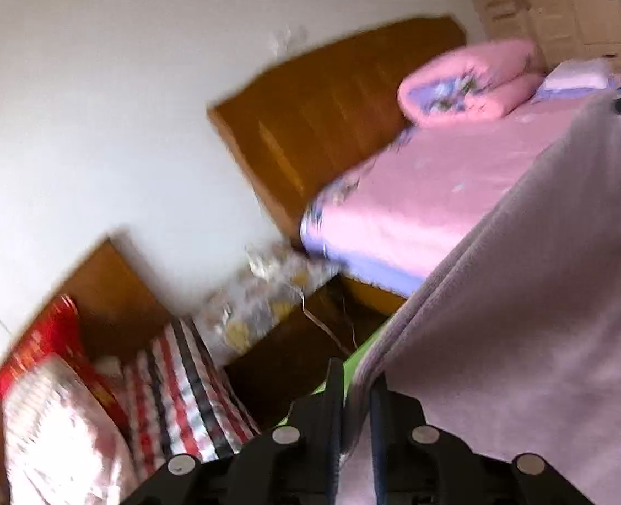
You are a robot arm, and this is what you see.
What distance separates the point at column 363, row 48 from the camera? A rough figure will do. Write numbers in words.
one hundred fifty-six centimetres

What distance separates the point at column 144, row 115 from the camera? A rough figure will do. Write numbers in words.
one hundred twenty-four centimetres

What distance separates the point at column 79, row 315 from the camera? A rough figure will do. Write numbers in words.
one hundred sixteen centimetres

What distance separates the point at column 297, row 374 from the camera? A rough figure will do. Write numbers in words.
one hundred twenty-five centimetres

